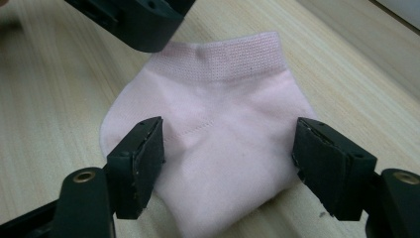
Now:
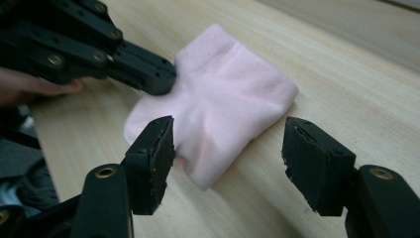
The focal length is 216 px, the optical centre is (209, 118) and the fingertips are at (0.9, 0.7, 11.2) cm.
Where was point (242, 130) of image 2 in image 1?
[277, 180]
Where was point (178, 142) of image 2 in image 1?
[190, 176]
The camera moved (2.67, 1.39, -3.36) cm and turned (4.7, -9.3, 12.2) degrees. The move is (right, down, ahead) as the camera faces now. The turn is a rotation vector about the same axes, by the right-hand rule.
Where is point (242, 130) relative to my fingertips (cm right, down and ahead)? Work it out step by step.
Match in image 1: (277, 180)
Lens distortion: small
Without the rotation = (277, 180) rotated by (-4.7, 9.3, -12.2) degrees = (335, 183)
Shift in x = 335 - 242 = 93 px
Pixels from centre = 335 - 209 = 126 px
Depth = (focal length * move right - pixels from centre * move ahead) / shift = (216 * 2.67 - 126 * (-3.36)) / 93 = (576.72 - (-423.36)) / 93 = 1000.08 / 93 = 10.8 cm
Right of the camera = (x - centre x) * depth / focal length = (242 - 209) * 10.8 / 216 = 1.7 cm
Down from the camera = (y - centre y) * depth / focal length = (130 - 118) * 10.8 / 216 = 0.6 cm
From the fingertips = (right, down, depth) - fingertips = (1.7, 0.6, 10.8) - (0.9, 0.7, 11.2) = (0.8, -0.1, -0.4) cm
Between the fingers? yes
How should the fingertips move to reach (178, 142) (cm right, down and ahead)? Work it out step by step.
Match in image 1: (190, 176)
Lens distortion: small
Without the rotation = (190, 176) rotated by (-4.7, 9.3, -12.2) degrees = (240, 195)
Shift in x = 240 - 178 = 62 px
Pixels from centre = 240 - 209 = 31 px
Depth = (focal length * move right - pixels from centre * move ahead) / shift = (216 * 2.67 - 31 * (-3.36)) / 62 = (576.72 - (-104.16)) / 62 = 680.88 / 62 = 11.0 cm
Right of the camera = (x - centre x) * depth / focal length = (178 - 209) * 11.0 / 216 = -1.6 cm
Down from the camera = (y - centre y) * depth / focal length = (142 - 118) * 11.0 / 216 = 1.2 cm
From the fingertips = (right, down, depth) - fingertips = (-1.6, 1.2, 11.0) - (0.9, 0.7, 11.2) = (-2.5, 0.5, -0.2) cm
Between the fingers? maybe
